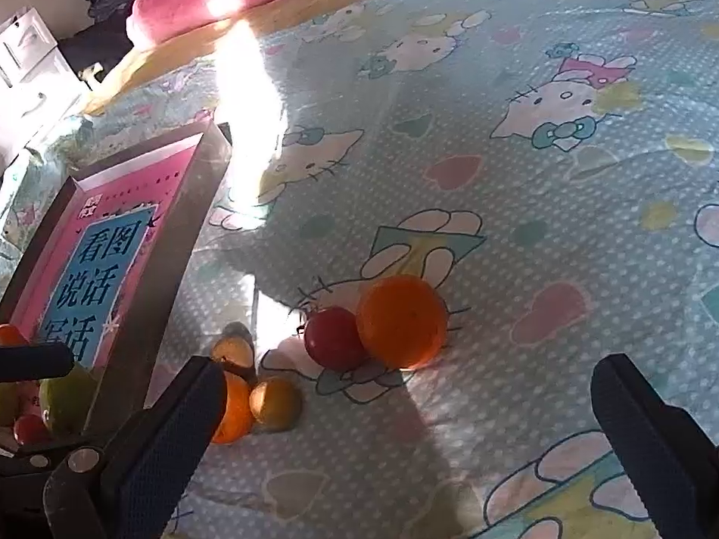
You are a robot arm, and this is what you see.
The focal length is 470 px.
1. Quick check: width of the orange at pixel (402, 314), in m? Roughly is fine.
The real-world width of the orange at pixel (402, 314) is close to 0.04 metres.
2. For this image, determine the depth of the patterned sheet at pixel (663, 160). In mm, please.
Seen from the camera, the patterned sheet at pixel (663, 160) lies at a depth of 232 millimetres.
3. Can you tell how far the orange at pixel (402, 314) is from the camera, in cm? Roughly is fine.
From the lens, the orange at pixel (402, 314) is about 20 centimetres away.
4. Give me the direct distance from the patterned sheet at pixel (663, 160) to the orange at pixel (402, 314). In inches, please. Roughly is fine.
In the real scene, the patterned sheet at pixel (663, 160) and the orange at pixel (402, 314) are separated by 7 inches, point to point.
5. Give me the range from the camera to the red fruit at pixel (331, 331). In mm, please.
From the lens, the red fruit at pixel (331, 331) is about 214 millimetres away.
